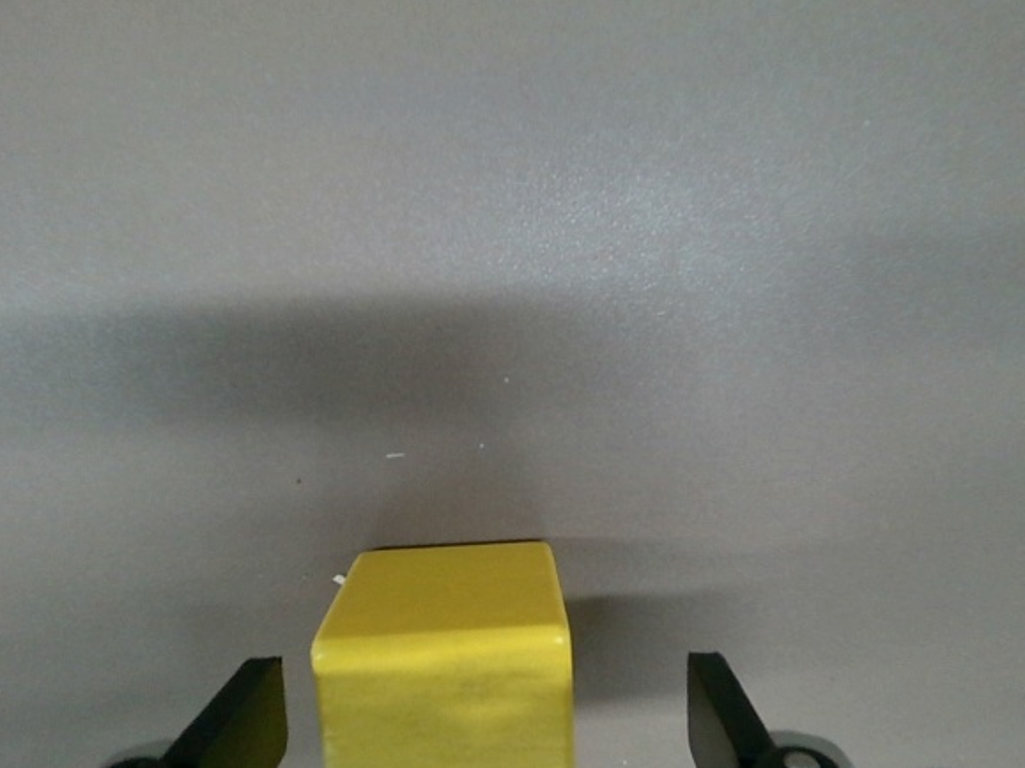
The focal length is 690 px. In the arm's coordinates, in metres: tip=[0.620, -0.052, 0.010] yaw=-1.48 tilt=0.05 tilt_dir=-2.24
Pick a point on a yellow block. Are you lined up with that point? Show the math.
Yellow block: at (443, 645)
Going straight down, the gripper lands at: (486, 667)
Gap right in the picture ≈ -0.009 m
Gap up in the picture ≈ 0.015 m
Picture right, in the arm's axes = (cos(yaw), sin(yaw)) = (cos(-1.48), sin(-1.48)) = (0.091, -0.996)
Picture up, in the arm's axes = (-sin(yaw), cos(yaw)) = (0.996, 0.091)
Move = gap right · picture right + gap up · picture up = -0.009 · (0.091, -0.996) + 0.015 · (0.996, 0.091) = (0.014, 0.010) m
Goal = tip + move = (0.620, -0.052) + (0.014, 0.010) = (0.634, -0.042) m
Length of the move = √(0.014² + 0.010²) = 0.017 m
Lined up (within 0.02 m)? 0.017 < 0.02, so yes
